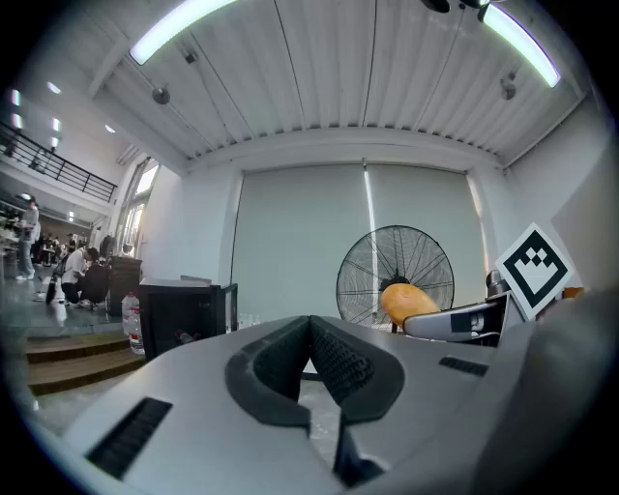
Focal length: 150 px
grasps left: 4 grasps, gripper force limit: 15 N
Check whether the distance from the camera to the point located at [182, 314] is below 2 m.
yes

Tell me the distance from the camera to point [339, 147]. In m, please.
Point [339, 147] sits about 1.79 m away.

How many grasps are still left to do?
4 grasps

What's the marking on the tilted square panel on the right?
It's a black-and-white fiducial-style marker with a thick black border and a blocky white pattern inside.

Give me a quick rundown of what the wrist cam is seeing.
It's a fisheye view of a bright indoor space with a white ribbed ceiling and pale blinds, with the gripper's jaws in the foreground. There's a large round fan behind a rounded orange-yellow object, and a black box-like unit to the left. People are visible further back on the left, near some steps and below a railed upper level.

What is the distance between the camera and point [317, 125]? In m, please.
The depth is 1.72 m.

